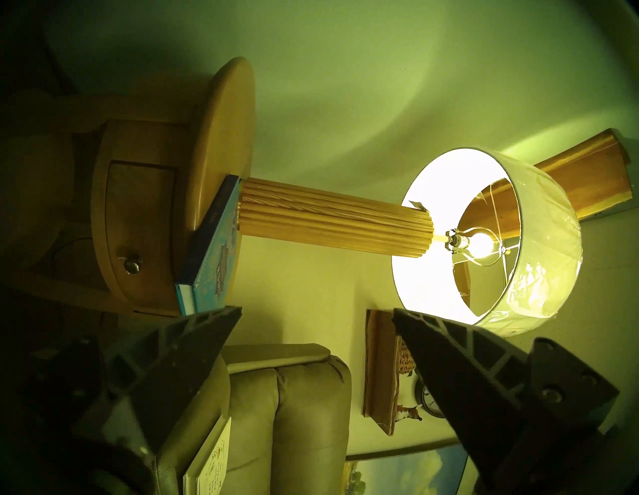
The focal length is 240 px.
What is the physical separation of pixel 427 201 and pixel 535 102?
39.9 cm

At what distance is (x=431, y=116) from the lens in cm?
64.0

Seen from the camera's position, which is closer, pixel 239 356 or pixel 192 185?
pixel 192 185

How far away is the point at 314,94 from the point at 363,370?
4.399 ft

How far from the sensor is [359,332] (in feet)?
4.45

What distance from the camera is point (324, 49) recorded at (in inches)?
18.80

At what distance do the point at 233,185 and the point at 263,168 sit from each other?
80.6 cm

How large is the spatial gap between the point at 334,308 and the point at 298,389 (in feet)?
2.05

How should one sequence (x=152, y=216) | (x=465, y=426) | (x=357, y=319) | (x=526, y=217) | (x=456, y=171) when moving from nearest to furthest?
(x=465, y=426)
(x=152, y=216)
(x=526, y=217)
(x=456, y=171)
(x=357, y=319)

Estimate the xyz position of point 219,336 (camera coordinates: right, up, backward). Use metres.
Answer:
(-0.040, -0.037, -0.096)

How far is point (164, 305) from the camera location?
308 mm

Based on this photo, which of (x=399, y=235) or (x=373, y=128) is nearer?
(x=399, y=235)

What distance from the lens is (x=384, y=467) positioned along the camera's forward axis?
1207mm

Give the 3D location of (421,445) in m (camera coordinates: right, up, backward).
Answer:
(0.650, -1.256, -1.314)

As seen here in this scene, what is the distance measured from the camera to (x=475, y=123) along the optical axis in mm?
634

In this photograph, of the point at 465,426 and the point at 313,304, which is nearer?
the point at 465,426

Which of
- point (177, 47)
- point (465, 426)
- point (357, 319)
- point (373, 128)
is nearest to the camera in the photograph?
point (465, 426)

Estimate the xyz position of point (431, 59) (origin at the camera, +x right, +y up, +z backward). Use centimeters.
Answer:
(24.9, 40.7, -46.4)

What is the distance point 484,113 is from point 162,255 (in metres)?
0.80

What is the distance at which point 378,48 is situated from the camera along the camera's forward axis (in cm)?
46.0

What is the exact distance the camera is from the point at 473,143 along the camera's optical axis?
72.5cm

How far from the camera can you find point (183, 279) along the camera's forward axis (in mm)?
184

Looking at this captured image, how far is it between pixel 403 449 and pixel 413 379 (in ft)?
1.49
